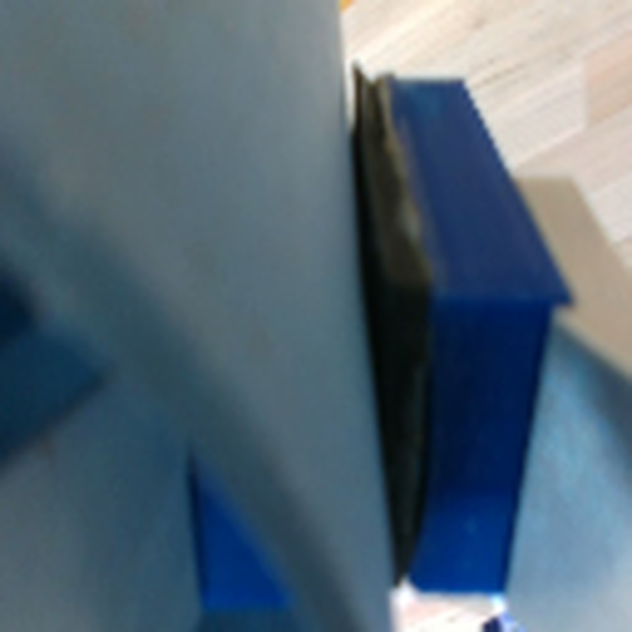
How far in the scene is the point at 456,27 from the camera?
12.38 inches

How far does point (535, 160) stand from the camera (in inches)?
14.11

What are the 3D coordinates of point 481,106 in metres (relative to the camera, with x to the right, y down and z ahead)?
(0.090, -0.086, 0.337)

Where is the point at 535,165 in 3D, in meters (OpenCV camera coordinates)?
(0.128, -0.065, 0.360)

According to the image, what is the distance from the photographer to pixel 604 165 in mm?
366

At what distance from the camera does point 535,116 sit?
34.5cm

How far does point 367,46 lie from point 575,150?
0.136 metres

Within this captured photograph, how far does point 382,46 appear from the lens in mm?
314

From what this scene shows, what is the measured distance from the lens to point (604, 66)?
0.336m

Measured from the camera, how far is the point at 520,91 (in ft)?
1.102

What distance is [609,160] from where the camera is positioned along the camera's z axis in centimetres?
36.5

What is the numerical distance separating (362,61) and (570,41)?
0.112 m

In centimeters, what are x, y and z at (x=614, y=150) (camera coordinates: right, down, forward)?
(17.5, -7.2, 36.2)

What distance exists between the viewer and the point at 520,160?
0.357m
